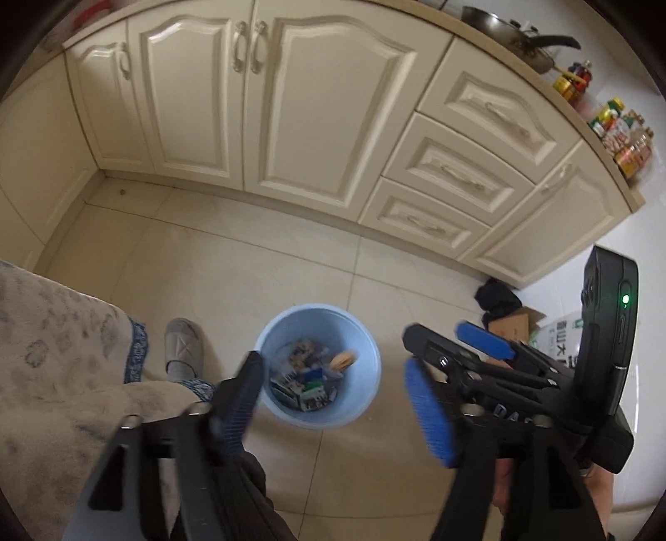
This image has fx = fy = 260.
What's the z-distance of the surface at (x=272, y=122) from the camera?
Roughly 22.1 inches from the viewpoint.
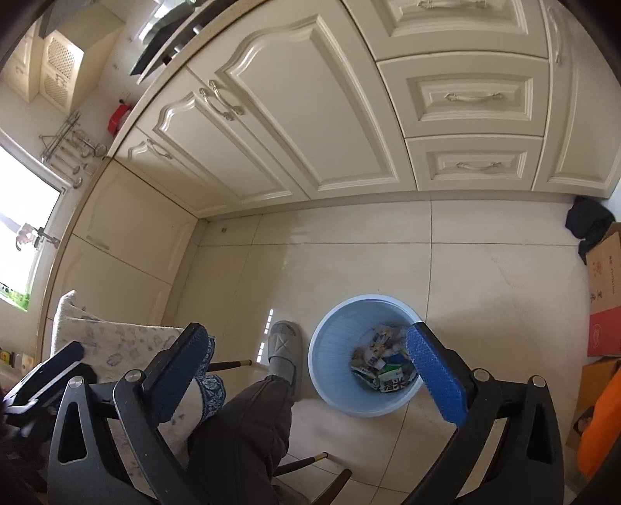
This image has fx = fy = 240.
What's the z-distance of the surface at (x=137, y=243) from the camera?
Roughly 40.8 inches from the viewpoint.
